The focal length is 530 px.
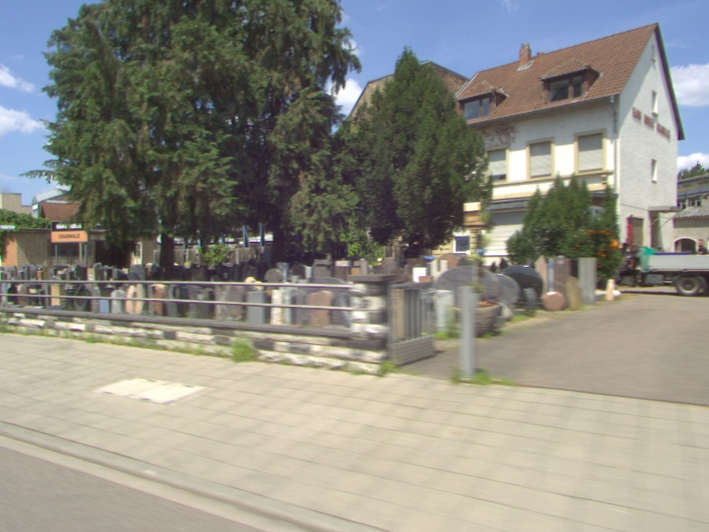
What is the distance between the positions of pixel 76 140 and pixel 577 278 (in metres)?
13.5

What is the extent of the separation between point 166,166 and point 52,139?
5599 mm

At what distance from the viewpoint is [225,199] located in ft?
41.8

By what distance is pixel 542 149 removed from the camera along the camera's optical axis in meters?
26.1

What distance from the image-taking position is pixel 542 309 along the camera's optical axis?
506 inches

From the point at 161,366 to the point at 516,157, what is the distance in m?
23.4

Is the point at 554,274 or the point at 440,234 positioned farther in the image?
the point at 440,234

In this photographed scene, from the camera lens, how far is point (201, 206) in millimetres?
12898

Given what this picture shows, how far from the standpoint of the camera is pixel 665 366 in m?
6.53

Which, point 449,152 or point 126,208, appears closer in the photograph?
point 126,208

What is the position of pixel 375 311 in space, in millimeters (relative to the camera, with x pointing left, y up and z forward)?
(-241, -528, 6340)

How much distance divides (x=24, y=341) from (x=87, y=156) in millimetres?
5501

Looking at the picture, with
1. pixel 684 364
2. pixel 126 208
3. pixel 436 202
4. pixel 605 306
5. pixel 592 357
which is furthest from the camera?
pixel 436 202

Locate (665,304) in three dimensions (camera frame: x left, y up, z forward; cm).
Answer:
(-813, -96, 1419)

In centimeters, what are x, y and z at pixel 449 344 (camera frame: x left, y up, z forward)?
(-146, -116, 823)

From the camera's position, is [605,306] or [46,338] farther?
[605,306]

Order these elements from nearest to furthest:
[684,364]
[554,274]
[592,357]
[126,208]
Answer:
[684,364] → [592,357] → [126,208] → [554,274]

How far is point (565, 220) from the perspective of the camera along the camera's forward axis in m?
16.3

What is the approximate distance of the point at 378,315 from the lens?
6253 millimetres

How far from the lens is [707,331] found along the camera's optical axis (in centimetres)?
900

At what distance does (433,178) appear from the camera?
1703 centimetres

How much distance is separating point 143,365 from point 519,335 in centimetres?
591

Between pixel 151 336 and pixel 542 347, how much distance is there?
6.00 metres
